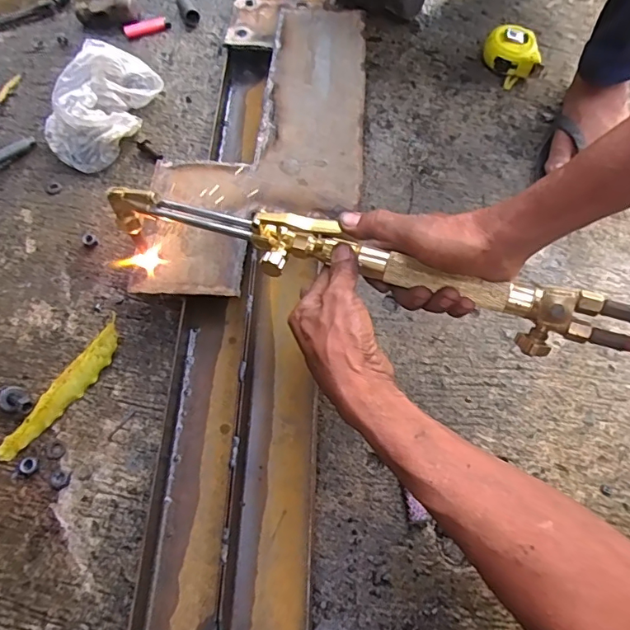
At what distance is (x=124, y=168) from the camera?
2.265ft

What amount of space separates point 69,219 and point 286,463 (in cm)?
43.3

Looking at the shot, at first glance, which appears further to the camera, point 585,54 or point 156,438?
point 585,54

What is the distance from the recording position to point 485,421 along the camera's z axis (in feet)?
1.720

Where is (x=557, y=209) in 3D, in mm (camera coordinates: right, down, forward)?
(165, -72, 337)

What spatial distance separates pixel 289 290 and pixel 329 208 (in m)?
0.109

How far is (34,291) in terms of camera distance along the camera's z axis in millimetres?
604

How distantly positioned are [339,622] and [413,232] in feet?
1.152

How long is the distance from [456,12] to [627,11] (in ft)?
1.056

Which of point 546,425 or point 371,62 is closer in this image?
point 546,425

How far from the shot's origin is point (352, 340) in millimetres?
362

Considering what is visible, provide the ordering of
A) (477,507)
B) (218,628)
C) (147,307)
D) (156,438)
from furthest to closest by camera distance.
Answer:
(147,307)
(156,438)
(218,628)
(477,507)

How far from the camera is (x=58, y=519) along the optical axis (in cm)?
48.7

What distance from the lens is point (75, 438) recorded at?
0.523 meters

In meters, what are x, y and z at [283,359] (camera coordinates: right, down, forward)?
(-0.036, 0.050, 0.553)

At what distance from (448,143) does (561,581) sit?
564 millimetres

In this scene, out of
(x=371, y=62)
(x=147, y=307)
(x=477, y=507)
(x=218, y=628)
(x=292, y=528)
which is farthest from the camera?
(x=371, y=62)

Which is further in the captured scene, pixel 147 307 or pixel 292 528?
pixel 147 307

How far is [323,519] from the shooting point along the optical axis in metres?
0.485

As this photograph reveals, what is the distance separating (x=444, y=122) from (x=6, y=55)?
0.712 m

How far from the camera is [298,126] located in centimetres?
63.9

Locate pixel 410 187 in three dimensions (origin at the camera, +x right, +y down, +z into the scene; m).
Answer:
(0.126, -0.169, 0.654)

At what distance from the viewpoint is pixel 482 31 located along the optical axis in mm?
780
